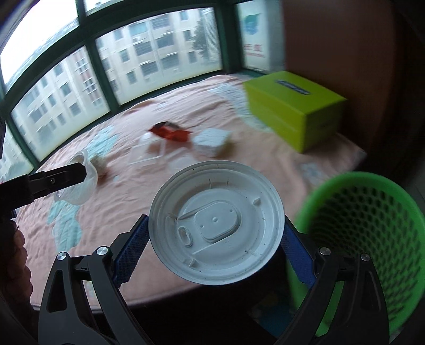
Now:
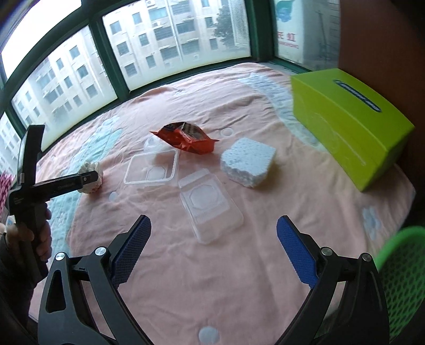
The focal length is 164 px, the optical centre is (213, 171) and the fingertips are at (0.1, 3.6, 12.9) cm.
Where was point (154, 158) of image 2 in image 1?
[148, 147]
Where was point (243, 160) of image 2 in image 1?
[207, 140]
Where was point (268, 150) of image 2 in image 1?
[224, 133]
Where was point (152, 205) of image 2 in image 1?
[147, 177]
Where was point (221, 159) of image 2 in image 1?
[193, 142]
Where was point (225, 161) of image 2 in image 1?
[195, 142]
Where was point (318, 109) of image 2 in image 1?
[262, 102]
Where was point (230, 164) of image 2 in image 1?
[198, 143]
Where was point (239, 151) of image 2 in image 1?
[205, 135]
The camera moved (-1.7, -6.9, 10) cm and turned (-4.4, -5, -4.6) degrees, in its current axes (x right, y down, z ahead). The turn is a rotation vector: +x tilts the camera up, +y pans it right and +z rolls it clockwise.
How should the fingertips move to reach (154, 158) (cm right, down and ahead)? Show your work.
In image 1: (148, 147)
Lens distortion: small
Without the rotation = (148, 147) rotated by (4.4, 5, 4.6) degrees = (166, 130)
Parallax in y = 130 - 158 = -28 px
Pixels from centre = 130 - 171 = -41 px
Depth = (focal length * move down - pixels from centre * move ahead) / parallax = (164 * (-6.9) - (-41) * 10) / (-28) = (-1131.6 - (-410)) / (-28) = -721.6 / (-28) = 25.8 cm
Right of the camera ≈ -9.7 cm
Down from the camera ≈ -2.2 cm
Offset = (right, down, depth) - fingertips = (-9.7, -2.2, 25.8) - (0.1, 3.6, 12.9) = (-9.8, -5.8, 12.9) cm
Between the fingers? no
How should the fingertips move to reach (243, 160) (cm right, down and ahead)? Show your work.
In image 1: (207, 140)
Lens distortion: small
Without the rotation = (207, 140) rotated by (4.4, 5, 4.6) degrees = (224, 127)
Parallax in y = 127 - 160 = -33 px
Pixels from centre = 127 - 171 = -44 px
Depth = (focal length * move down - pixels from centre * move ahead) / parallax = (164 * (-6.9) - (-44) * 10) / (-33) = (-1131.6 - (-440)) / (-33) = -691.6 / (-33) = 21.0 cm
Right of the camera = (x - centre x) * depth / focal length = (243 - 213) * 21.0 / 164 = 3.8 cm
Down from the camera = (y - centre y) * depth / focal length = (160 - 171) * 21.0 / 164 = -1.4 cm
Offset = (right, down, depth) - fingertips = (3.8, -1.4, 21.0) - (0.1, 3.6, 12.9) = (3.7, -5.0, 8.1) cm
Between the fingers? no
